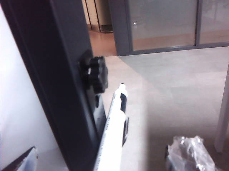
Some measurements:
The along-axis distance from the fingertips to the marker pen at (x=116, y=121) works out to 0.03 meters.
